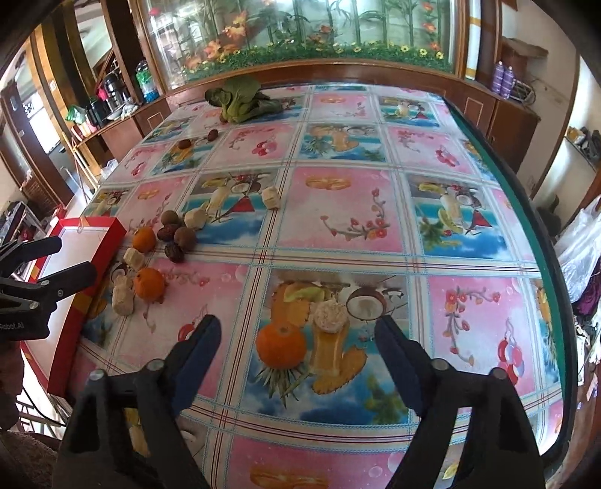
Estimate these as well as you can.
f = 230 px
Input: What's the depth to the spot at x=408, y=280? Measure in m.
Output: 0.186
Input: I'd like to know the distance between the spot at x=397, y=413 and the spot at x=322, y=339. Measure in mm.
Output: 82
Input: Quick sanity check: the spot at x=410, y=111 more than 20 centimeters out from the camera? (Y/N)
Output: Y
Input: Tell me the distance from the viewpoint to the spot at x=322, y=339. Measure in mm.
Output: 168
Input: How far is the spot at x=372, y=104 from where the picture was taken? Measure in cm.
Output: 39.7
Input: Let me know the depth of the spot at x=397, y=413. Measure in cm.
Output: 12.4
